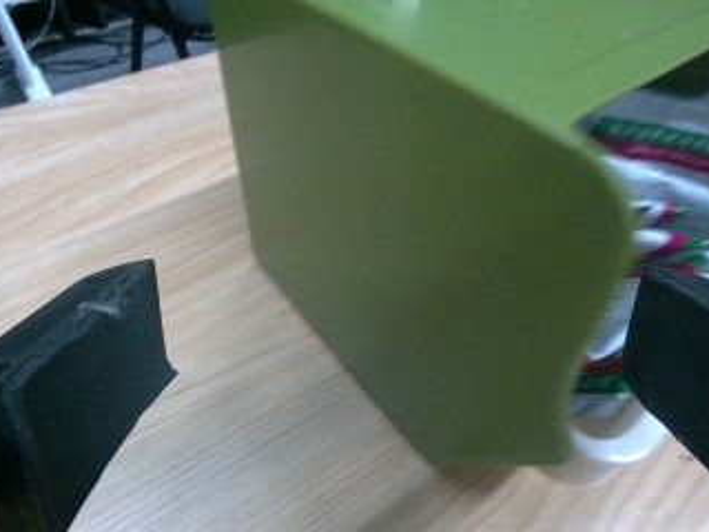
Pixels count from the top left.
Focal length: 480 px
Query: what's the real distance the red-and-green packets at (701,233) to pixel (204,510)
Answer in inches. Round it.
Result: 7 in.
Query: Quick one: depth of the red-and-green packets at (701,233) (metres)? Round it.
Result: 0.14 m.
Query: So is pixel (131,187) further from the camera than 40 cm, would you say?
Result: Nope.
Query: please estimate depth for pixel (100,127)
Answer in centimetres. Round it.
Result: 29 cm.
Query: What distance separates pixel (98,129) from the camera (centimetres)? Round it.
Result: 29 cm.
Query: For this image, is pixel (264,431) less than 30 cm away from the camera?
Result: Yep.
